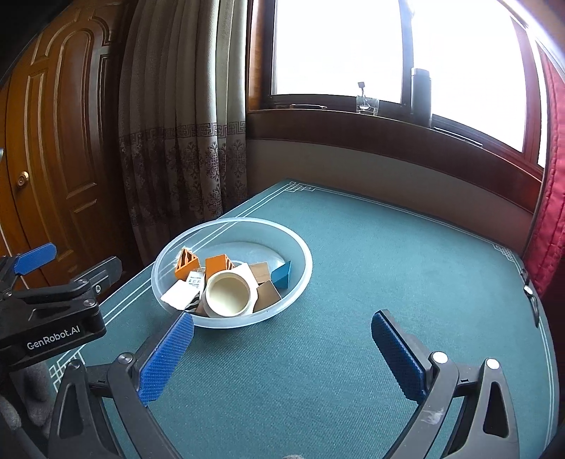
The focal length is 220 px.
When the spot at pixel (243, 184) and the spot at pixel (294, 224) are compared by camera distance, the farther is the spot at pixel (243, 184).
When the spot at pixel (152, 197) and the spot at pixel (352, 381) are compared by camera distance, the farther is the spot at pixel (152, 197).
When the spot at pixel (426, 334) and the spot at pixel (412, 249) are compared by camera distance, the farther is the spot at pixel (412, 249).
The camera sees the spot at pixel (168, 298) at a depth of 8.1 inches.
